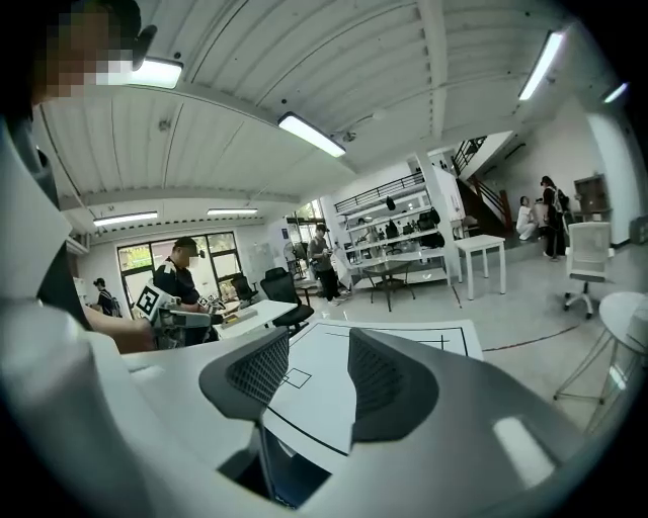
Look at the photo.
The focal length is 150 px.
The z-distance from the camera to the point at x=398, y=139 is 91.1 in.
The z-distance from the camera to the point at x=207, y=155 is 63.0 in.
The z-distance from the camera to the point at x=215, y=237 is 170.6 in.
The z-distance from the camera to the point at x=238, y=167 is 84.8 in.
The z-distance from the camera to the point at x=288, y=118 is 45.8 in.
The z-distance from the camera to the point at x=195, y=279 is 140.4 in.
